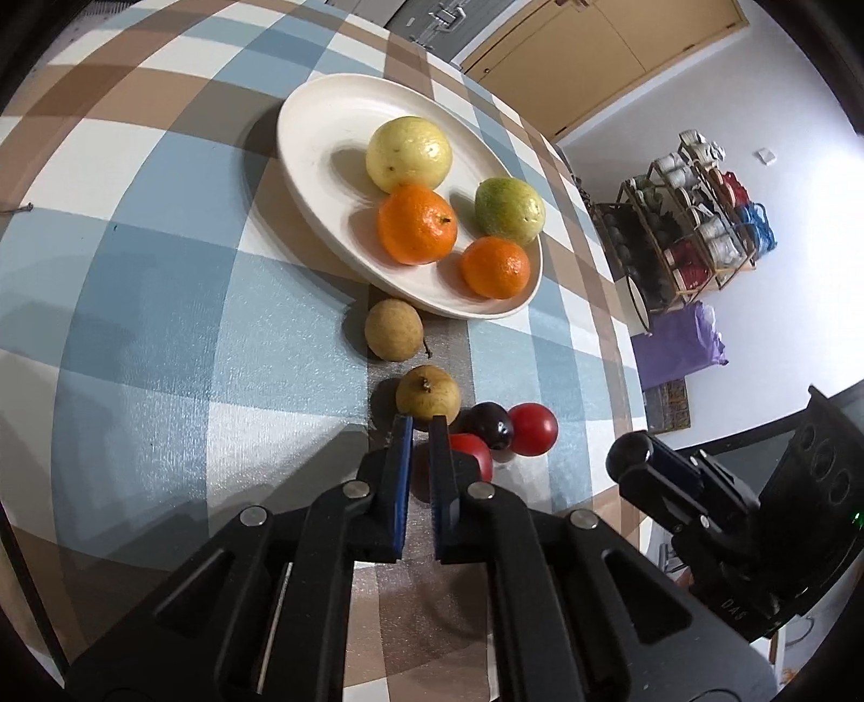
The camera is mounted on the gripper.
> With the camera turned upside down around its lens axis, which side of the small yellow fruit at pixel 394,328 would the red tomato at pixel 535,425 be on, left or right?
left
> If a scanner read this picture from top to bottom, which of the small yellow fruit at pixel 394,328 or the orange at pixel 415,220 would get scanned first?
the orange
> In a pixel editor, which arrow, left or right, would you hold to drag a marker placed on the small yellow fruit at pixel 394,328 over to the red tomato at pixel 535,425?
right
